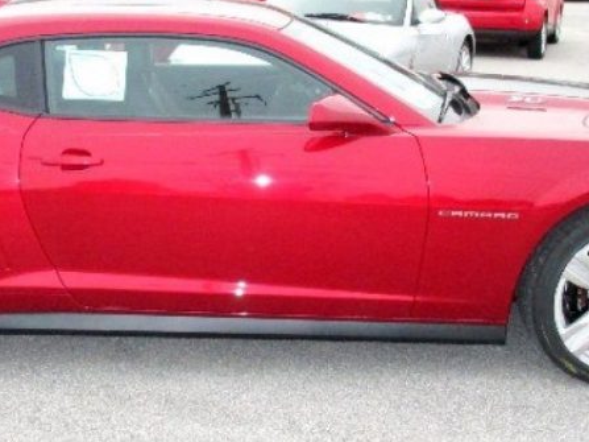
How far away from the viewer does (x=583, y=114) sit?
4719 mm

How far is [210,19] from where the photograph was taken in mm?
4343

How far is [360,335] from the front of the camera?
425 centimetres

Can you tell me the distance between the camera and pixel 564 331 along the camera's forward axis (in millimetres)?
4302

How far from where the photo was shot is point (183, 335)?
14.1 feet

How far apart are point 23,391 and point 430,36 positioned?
22.5ft

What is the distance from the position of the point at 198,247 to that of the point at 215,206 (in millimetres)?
185

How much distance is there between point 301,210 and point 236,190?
0.26m

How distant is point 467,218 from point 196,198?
1.06m

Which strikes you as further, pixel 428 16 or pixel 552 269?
pixel 428 16

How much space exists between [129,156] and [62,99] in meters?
0.40

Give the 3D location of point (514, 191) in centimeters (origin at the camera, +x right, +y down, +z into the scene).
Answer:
(85, -11, 415)

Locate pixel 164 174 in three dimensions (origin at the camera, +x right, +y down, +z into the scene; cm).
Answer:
(-52, -18, 408)

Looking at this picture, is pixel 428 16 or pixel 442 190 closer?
pixel 442 190

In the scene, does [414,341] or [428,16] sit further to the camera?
[428,16]

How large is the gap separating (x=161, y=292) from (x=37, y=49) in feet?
3.70

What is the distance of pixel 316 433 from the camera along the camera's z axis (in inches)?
154

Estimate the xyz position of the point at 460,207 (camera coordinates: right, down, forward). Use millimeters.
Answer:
(644, -51, 4134)

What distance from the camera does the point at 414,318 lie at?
14.0ft

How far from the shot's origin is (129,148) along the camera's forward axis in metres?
4.11

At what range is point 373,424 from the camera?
4002mm
